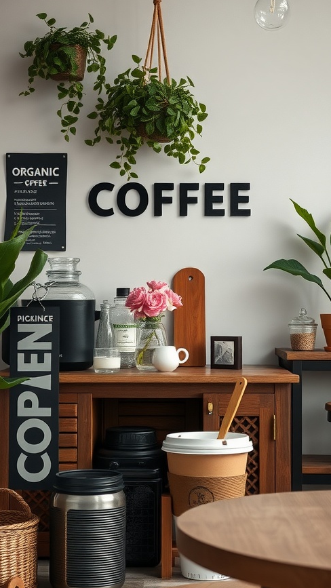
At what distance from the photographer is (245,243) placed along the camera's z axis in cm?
364

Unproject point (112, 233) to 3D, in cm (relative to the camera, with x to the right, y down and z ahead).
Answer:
(-27, -31, 366)

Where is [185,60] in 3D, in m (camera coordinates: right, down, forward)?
(0.10, -1.20, 3.67)

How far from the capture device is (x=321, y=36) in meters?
3.66

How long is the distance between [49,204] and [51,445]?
127cm

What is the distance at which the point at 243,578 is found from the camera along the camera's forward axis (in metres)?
1.06

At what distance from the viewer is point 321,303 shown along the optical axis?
11.8 feet

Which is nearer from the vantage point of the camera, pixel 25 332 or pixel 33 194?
pixel 25 332

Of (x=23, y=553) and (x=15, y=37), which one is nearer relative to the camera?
(x=23, y=553)

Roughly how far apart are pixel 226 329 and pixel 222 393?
2.01 ft

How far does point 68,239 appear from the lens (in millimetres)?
3672

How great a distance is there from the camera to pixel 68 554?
2.69 m

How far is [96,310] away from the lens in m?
3.61

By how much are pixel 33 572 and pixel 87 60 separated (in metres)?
2.42

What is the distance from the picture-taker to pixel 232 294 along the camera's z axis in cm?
364

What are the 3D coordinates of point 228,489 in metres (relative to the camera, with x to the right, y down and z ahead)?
(0.24, 0.76, 2.76)

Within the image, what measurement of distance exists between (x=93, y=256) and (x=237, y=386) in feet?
3.94

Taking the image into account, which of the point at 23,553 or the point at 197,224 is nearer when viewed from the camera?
the point at 23,553

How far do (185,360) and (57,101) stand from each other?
1.50 metres

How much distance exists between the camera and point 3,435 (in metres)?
3.10

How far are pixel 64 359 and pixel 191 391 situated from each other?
595 mm
